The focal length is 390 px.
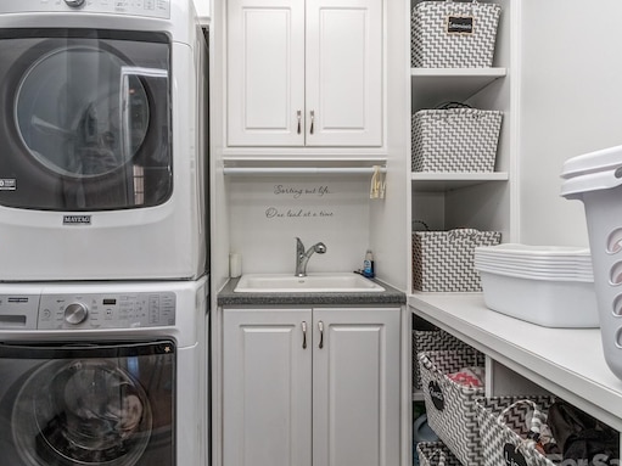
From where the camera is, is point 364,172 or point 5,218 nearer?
point 5,218

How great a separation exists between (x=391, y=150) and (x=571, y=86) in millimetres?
737

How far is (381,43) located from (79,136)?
151cm

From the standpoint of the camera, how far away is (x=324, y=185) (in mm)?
2366

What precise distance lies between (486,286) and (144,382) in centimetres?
121

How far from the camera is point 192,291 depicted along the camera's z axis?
1333mm

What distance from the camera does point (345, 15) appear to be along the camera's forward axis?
6.61ft

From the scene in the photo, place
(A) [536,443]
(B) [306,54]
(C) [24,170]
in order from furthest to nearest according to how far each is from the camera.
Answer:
(B) [306,54] → (C) [24,170] → (A) [536,443]

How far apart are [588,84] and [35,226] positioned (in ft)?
6.51

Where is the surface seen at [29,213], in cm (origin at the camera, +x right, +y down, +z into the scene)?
(-96, -7, 127)

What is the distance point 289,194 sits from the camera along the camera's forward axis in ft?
7.69

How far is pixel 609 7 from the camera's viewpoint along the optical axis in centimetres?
136

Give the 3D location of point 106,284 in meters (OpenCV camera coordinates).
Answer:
(-0.72, 0.18, 1.33)

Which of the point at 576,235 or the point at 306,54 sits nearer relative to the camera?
the point at 576,235

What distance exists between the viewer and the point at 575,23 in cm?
151

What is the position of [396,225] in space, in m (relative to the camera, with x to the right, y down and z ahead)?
(0.39, -0.03, 1.86)

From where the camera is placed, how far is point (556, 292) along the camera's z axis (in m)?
1.14

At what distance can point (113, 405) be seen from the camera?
127cm

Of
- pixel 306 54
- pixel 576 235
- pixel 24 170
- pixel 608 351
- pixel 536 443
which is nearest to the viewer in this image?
pixel 608 351

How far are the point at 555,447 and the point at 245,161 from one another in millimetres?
1671

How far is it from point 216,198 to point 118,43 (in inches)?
27.1

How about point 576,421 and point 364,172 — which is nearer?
point 576,421

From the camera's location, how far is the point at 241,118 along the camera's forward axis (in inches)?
77.4
